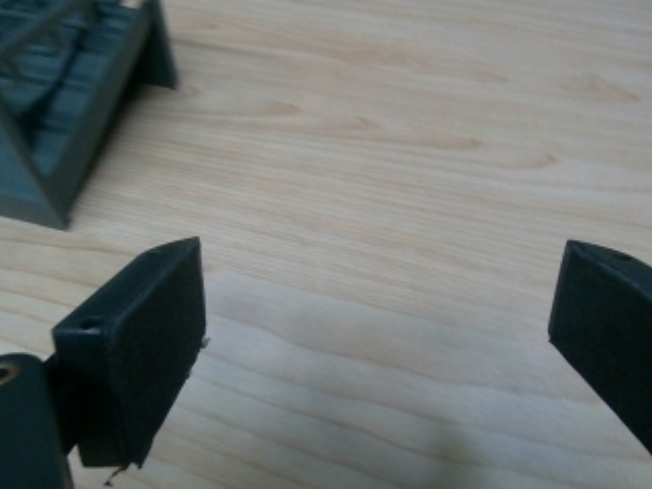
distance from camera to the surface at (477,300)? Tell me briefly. I'd estimate 146mm.
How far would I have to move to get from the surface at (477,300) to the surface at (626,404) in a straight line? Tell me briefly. They're about 72mm apart.
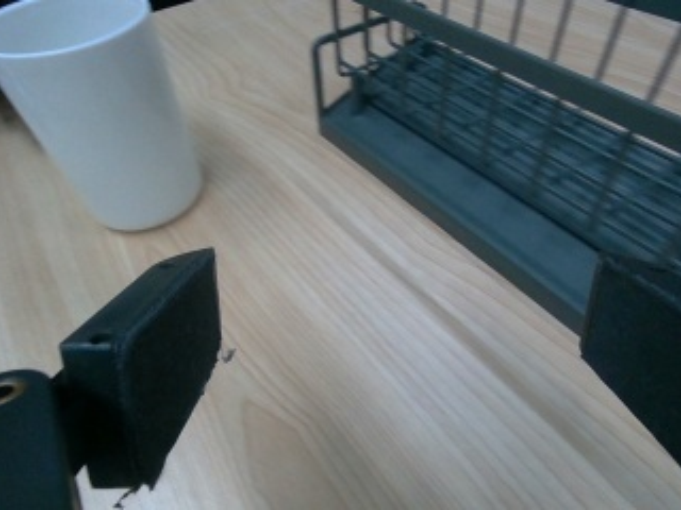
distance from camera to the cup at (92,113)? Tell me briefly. I'd estimate 201mm.
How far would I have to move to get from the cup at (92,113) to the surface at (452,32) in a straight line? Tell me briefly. They're about 154mm apart.
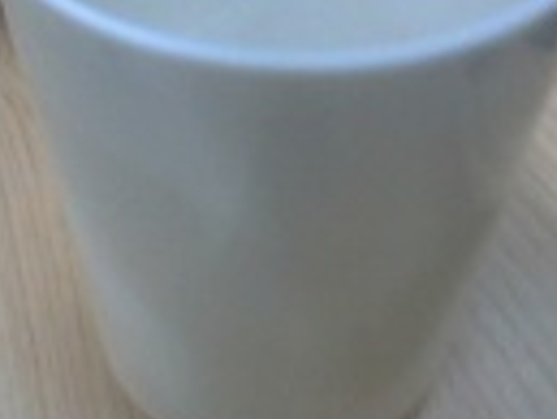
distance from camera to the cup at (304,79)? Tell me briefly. I'd estimate 83mm.
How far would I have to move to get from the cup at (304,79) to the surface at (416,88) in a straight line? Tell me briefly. They're about 11mm apart.
